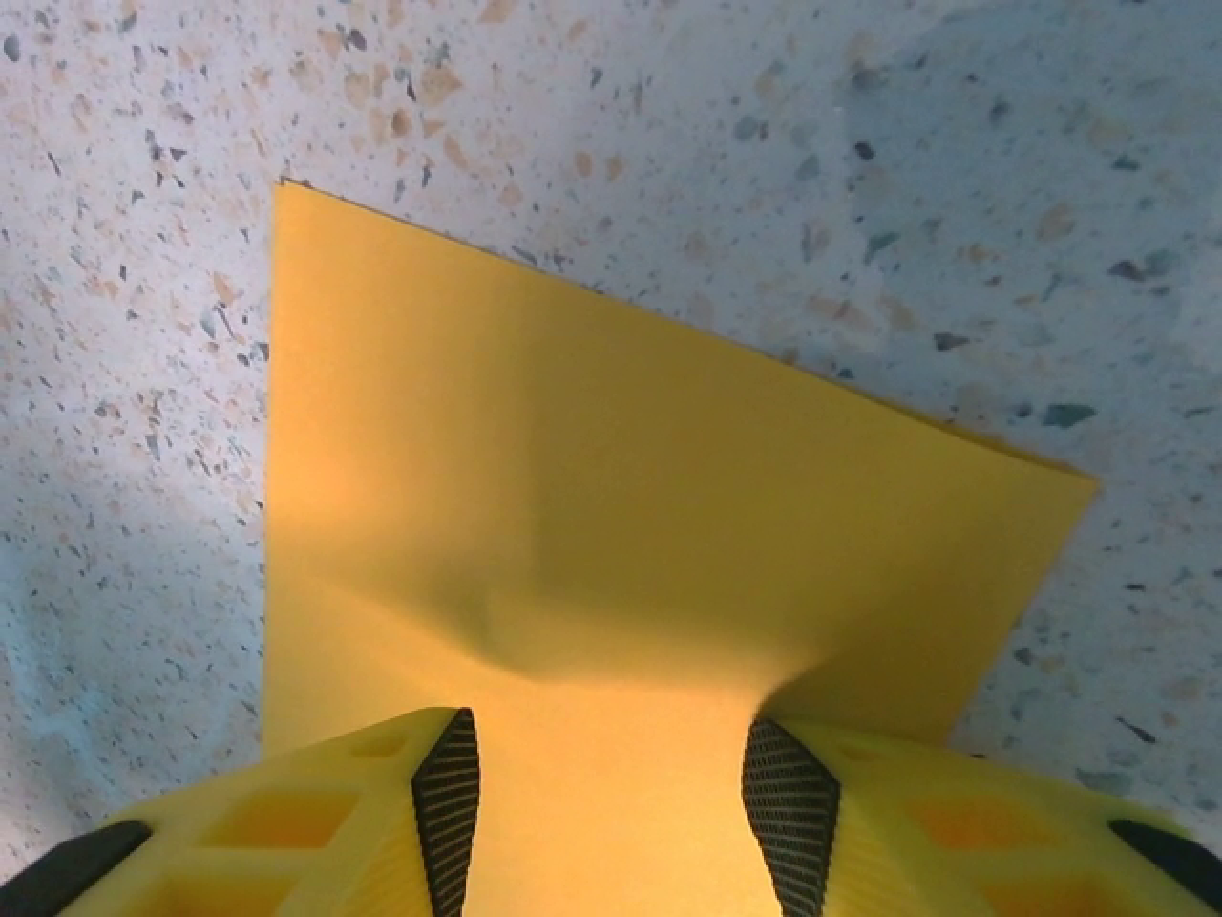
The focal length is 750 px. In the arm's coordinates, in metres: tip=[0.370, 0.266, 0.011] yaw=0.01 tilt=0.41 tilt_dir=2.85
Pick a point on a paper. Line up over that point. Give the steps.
Paper: pixel (562, 514)
Where the gripper would land: (637, 723)
Offset right in the picture ≈ -0.009 m
Offset up in the picture ≈ 0.028 m
Picture right, in the arm's axes = (cos(yaw), sin(yaw)) = (cos(0.01), sin(0.01)) = (1.000, 0.010)
Picture up, in the arm's axes = (-sin(yaw), cos(yaw)) = (-0.010, 1.000)
Move = offset right · picture right + offset up · picture up = -0.009 · (1.000, 0.010) + 0.028 · (-0.010, 1.000) = (-0.009, 0.028) m
Target = tip + move = (0.370, 0.266) + (-0.009, 0.028) = (0.361, 0.294) m
Length of the move = √((-0.009)² + 0.028²) = 0.029 m
Lined up before moving (within 0.02 m)? 0.029 ≥ 0.02, so no
